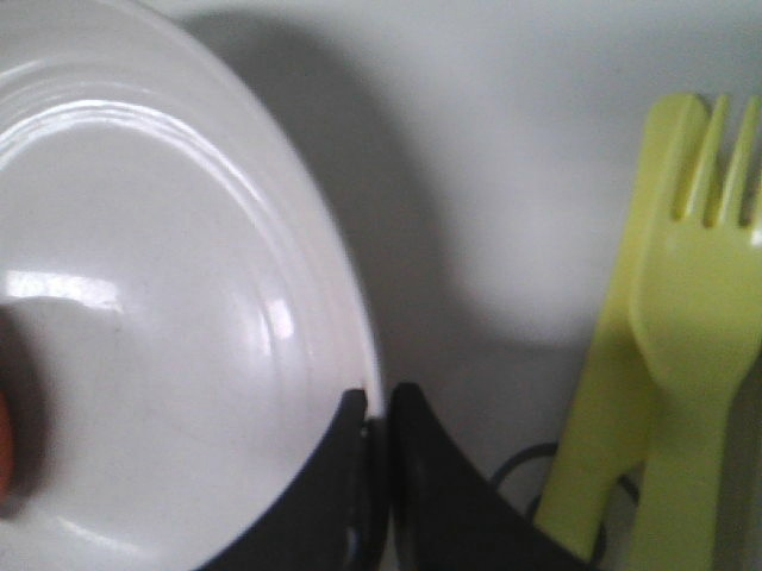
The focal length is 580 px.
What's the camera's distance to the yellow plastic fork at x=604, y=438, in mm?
Roughly 117 mm
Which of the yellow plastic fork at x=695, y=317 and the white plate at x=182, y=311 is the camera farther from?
The white plate
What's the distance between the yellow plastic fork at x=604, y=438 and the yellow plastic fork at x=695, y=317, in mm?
Roughly 29 mm
